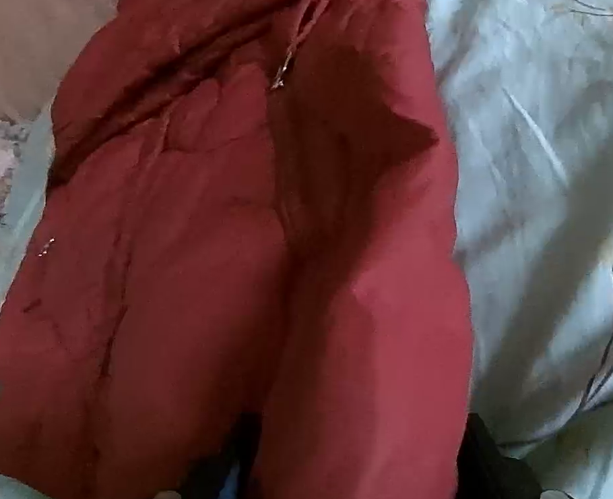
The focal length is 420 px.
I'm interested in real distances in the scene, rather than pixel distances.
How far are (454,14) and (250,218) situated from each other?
0.174 meters

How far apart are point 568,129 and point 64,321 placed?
36.8 cm

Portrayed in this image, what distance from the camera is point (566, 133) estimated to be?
0.133 m

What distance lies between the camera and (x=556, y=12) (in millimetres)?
170

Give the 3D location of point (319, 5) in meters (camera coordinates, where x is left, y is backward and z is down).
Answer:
(-0.004, -0.246, -0.165)

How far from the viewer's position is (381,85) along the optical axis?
141 millimetres

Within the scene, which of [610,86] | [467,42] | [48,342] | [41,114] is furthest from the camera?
[41,114]

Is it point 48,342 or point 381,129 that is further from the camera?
point 48,342

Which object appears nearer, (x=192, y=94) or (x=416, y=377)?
(x=416, y=377)

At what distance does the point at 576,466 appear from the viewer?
0.267 feet

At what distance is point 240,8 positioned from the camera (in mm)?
277

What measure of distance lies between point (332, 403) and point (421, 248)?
4.6 cm

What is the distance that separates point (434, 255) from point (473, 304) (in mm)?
36

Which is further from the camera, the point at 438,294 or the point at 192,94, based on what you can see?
the point at 192,94

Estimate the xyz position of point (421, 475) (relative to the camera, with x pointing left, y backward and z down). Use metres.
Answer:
(-0.024, -0.076, 0.047)

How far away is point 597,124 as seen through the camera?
12.5 cm

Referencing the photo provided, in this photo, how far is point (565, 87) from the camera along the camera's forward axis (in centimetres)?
14.4

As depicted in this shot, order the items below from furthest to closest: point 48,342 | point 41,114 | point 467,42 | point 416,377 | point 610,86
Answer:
point 41,114 → point 48,342 → point 467,42 → point 610,86 → point 416,377

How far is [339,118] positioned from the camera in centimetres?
16.7

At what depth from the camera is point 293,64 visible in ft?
0.773

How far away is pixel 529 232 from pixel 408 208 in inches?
2.03

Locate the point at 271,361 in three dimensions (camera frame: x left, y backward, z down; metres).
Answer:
(0.013, -0.139, 0.038)

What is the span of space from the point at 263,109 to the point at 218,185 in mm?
56
